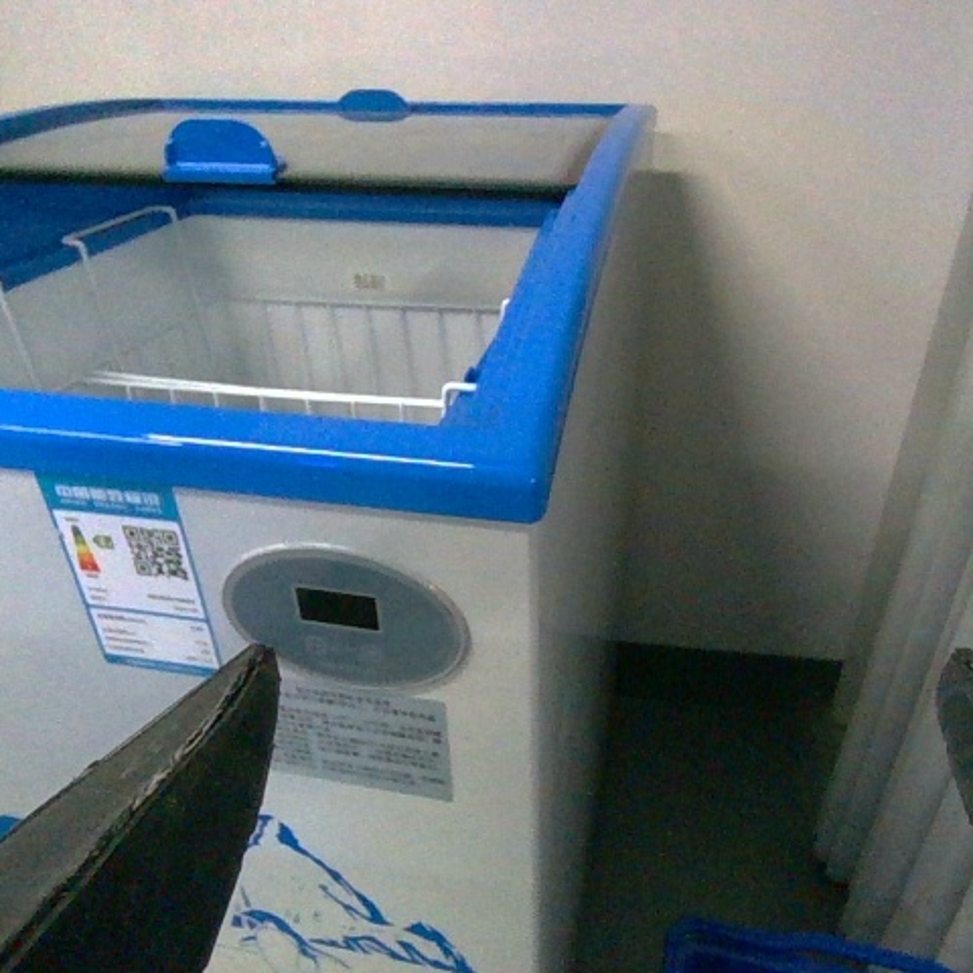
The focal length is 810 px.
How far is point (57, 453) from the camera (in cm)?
34.0
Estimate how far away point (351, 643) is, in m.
0.36
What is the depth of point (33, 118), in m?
0.72
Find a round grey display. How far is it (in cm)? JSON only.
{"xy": [343, 615], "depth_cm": 35.7}
